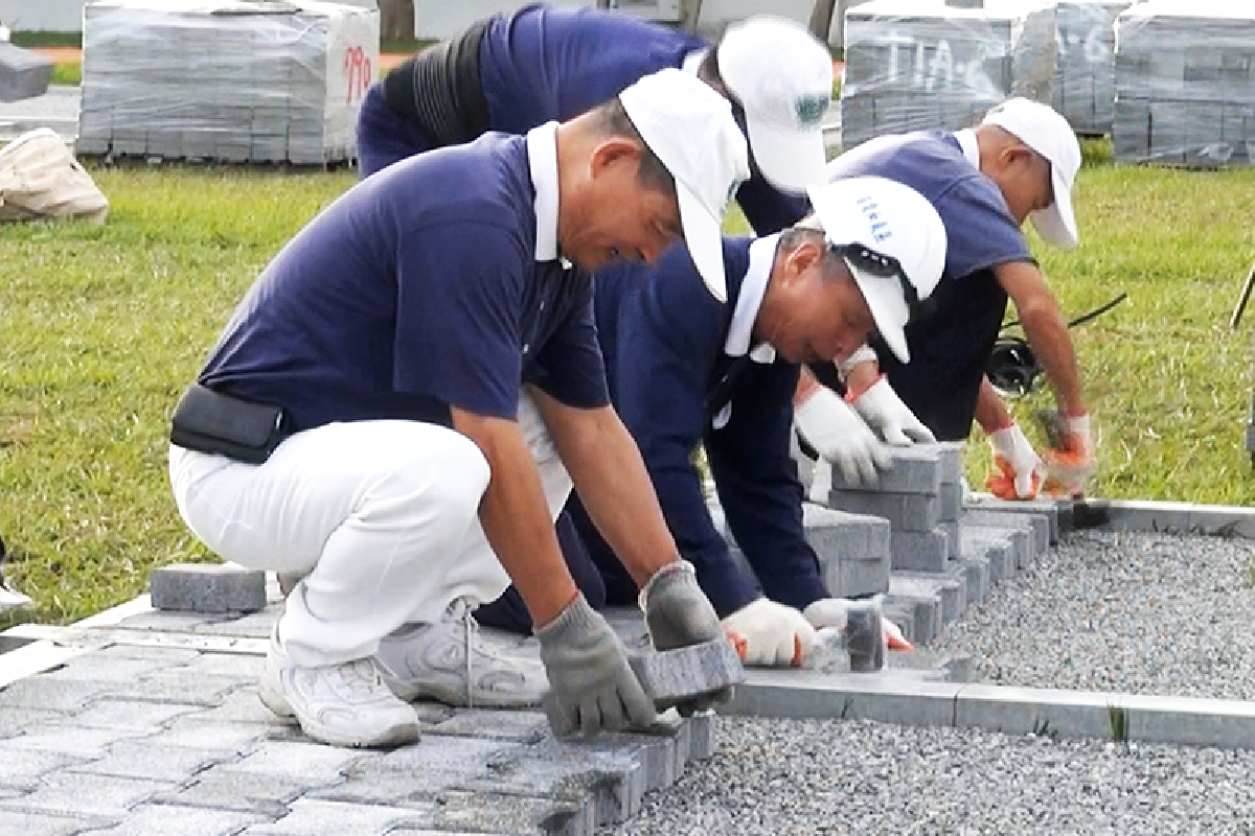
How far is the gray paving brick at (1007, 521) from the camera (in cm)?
1042.7
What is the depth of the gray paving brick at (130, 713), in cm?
660.8
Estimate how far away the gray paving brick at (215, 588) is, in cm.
812.6
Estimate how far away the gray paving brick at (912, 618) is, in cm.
860.3
